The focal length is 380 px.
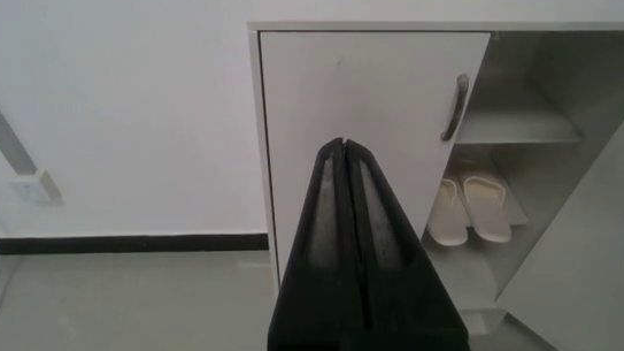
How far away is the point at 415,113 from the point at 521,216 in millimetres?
416

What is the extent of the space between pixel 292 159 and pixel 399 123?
13.0 cm

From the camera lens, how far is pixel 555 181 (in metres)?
0.609

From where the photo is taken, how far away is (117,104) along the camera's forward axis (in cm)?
69.9

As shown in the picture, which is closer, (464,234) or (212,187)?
(464,234)

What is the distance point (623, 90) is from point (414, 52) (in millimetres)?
318

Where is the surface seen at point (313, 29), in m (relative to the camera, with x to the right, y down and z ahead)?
(0.000, -0.133, 0.341)

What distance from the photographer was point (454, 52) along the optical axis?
374 mm

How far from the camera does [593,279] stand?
23.44 inches

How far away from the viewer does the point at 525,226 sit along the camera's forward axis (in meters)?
0.691

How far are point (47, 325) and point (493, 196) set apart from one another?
1.016 metres

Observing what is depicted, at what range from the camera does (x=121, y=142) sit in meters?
0.758

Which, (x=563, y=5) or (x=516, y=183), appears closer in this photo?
(x=563, y=5)

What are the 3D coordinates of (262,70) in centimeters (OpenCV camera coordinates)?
(-4.9, -10.2, 36.6)

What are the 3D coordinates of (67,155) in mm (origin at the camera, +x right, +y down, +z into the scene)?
(-508, -41, 779)

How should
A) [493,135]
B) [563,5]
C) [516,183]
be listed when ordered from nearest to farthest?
[563,5] < [493,135] < [516,183]

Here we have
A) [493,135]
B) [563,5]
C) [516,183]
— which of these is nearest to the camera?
[563,5]

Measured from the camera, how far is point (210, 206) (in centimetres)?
89.6

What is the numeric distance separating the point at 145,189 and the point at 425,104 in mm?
675

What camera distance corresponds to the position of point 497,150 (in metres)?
0.794

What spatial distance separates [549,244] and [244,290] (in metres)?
0.662

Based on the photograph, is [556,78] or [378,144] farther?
[556,78]

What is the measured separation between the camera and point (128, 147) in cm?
77.0
